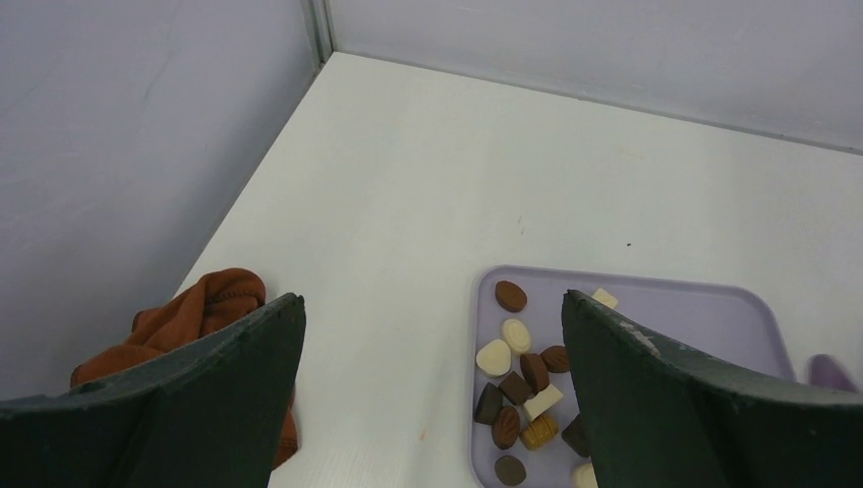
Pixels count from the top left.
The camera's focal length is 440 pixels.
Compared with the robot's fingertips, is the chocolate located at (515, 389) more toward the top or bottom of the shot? bottom
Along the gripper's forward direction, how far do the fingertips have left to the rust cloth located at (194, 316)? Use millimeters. ~107 mm
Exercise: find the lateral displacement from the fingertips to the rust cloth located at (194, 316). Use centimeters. 20.1 cm left
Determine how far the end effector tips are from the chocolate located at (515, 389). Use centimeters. ~27.1 cm
